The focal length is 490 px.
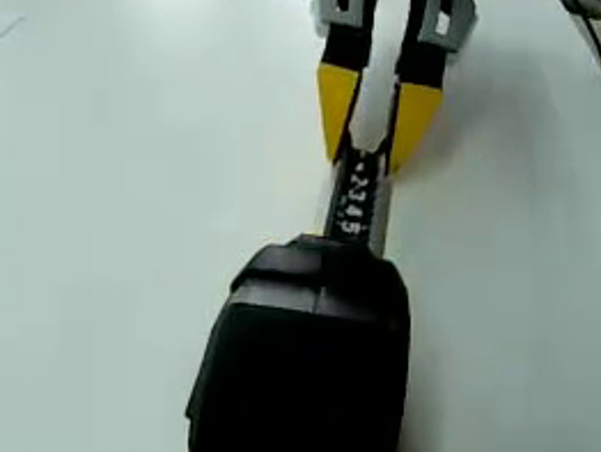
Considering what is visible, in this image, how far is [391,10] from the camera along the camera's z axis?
1.348ft

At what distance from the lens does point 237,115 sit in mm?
295

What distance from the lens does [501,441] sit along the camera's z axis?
16.4 cm

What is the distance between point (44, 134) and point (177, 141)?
100mm

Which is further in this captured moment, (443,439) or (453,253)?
(453,253)

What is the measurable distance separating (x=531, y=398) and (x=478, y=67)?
10.33 inches

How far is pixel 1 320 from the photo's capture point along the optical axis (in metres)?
0.20

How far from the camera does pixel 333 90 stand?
237 millimetres

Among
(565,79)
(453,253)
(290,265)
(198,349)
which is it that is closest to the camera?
(290,265)

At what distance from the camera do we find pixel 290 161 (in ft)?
0.87

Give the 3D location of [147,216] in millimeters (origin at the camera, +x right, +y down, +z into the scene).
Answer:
(-78, -5, 238)

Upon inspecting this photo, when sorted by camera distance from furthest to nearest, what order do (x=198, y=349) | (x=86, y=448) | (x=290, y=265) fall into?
1. (x=198, y=349)
2. (x=86, y=448)
3. (x=290, y=265)

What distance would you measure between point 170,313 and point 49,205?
107mm

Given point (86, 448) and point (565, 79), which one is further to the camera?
point (565, 79)

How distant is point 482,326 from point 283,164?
0.14m

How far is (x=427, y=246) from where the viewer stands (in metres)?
0.23

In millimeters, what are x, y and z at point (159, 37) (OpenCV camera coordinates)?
(-120, -160, 378)

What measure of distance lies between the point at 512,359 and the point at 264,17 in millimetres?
345

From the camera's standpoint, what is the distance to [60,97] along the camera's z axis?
319mm

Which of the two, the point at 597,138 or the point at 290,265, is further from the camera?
the point at 597,138

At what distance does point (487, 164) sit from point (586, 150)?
83 millimetres

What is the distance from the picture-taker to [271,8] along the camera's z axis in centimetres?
41.4

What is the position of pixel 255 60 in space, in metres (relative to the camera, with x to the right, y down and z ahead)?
(-0.033, -0.122, 0.342)
